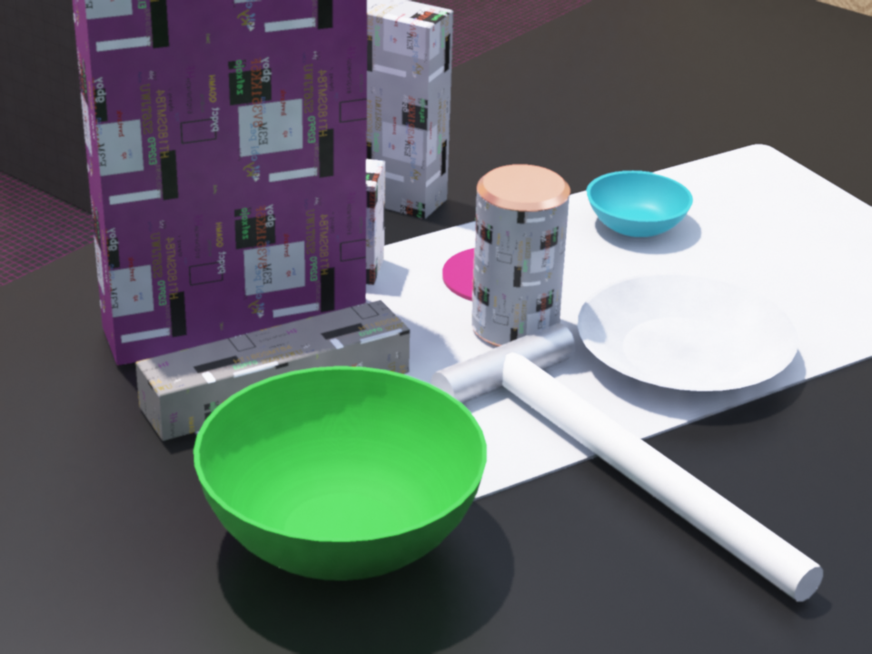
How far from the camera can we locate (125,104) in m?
1.125

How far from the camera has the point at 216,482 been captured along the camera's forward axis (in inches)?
41.44

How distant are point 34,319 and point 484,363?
34.6 centimetres

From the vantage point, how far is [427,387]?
109.7 centimetres

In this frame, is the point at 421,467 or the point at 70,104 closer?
the point at 421,467

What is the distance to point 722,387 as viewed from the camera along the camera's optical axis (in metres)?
1.183

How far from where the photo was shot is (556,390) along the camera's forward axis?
1.170 m

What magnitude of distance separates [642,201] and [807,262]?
0.149 m

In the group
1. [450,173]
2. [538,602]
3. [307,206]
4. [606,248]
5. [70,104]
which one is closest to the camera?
[538,602]

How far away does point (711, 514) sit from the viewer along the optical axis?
106.6 cm

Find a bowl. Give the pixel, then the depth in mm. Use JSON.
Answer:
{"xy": [639, 202], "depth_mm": 1442}

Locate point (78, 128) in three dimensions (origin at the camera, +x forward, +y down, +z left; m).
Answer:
(2.891, -0.334, 0.602)

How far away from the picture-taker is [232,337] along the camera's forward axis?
1.192m

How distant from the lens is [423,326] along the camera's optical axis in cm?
128.2

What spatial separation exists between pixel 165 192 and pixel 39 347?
17.0 centimetres

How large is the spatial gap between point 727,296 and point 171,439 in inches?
17.07

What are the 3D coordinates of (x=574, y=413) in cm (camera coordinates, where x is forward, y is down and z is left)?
(115.2, 5.8, -9.3)

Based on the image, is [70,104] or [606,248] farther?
[70,104]
